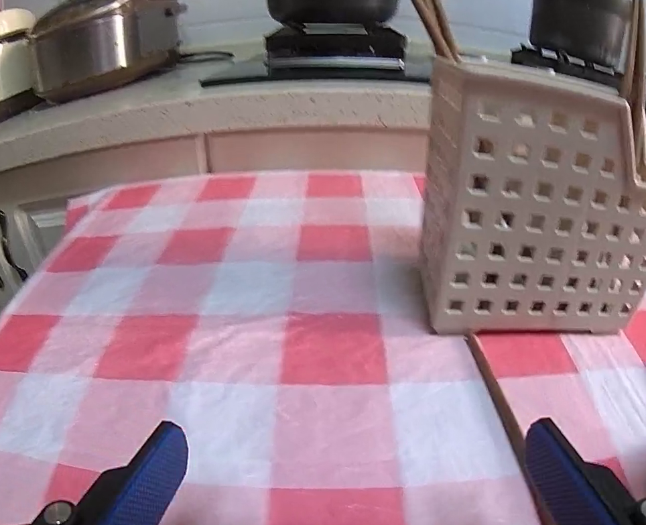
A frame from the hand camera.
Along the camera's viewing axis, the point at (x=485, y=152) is 17.1 cm out.
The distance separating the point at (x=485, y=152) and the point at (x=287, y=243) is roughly 18.5 cm.
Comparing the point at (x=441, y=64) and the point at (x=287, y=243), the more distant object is the point at (x=287, y=243).
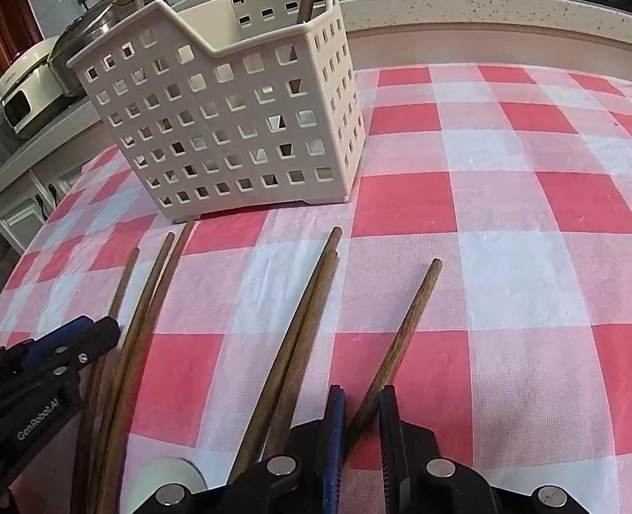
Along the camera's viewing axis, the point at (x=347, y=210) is 20.7 cm out.
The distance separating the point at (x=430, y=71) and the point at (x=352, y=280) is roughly 30.5 cm.
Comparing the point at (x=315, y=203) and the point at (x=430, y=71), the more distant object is the point at (x=430, y=71).
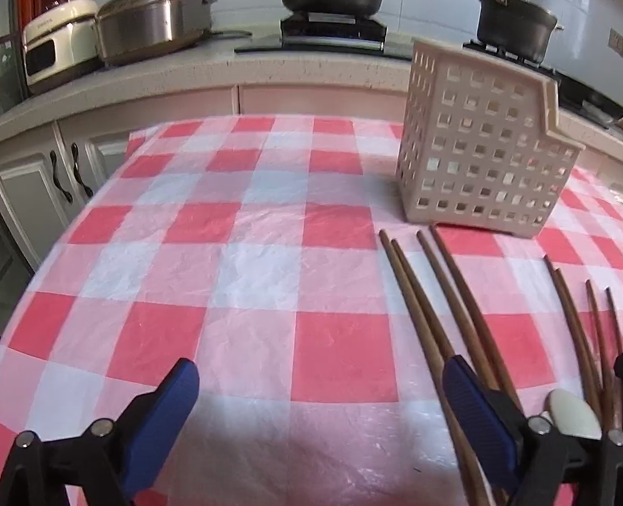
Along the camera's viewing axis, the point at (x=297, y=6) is 51.8 cm out.
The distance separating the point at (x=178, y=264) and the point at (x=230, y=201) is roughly 8.3 cm.
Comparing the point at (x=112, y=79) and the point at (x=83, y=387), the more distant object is the point at (x=112, y=79).
